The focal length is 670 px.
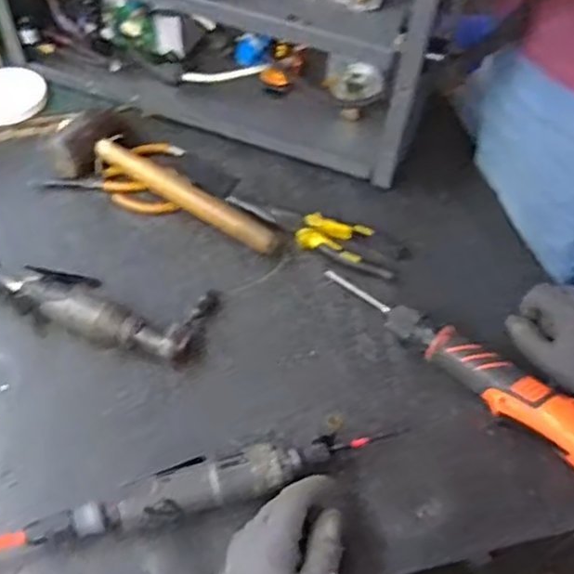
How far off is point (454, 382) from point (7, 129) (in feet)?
1.97

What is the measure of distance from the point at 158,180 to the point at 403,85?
0.28 metres

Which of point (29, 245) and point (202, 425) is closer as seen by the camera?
point (202, 425)

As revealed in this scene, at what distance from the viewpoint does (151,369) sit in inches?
25.16

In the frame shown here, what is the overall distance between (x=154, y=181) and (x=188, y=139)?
0.354 feet

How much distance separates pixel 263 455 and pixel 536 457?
24.6 cm

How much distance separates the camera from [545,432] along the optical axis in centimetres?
59.4

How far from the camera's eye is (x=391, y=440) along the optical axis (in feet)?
1.94

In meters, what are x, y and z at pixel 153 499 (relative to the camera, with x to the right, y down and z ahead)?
(-0.109, 0.173, 0.528)

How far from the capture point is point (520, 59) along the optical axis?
2.113 feet

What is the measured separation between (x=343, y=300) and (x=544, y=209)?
216 mm

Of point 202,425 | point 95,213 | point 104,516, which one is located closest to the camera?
point 104,516

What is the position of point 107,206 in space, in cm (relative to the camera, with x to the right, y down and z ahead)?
(-20.6, -9.1, 75.3)

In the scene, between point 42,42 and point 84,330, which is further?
point 42,42

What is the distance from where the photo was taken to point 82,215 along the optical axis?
2.441 feet

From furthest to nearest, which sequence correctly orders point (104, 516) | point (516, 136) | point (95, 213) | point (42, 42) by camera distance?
point (42, 42) > point (95, 213) > point (516, 136) > point (104, 516)

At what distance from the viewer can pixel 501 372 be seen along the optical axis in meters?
0.61

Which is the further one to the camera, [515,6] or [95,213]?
[95,213]

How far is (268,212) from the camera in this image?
75.2cm

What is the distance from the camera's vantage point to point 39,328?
0.65 metres

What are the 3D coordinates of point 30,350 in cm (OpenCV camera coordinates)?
(-25.5, 6.3, 64.3)

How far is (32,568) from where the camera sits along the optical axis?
0.52 m

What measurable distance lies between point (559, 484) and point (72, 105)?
27.23 inches
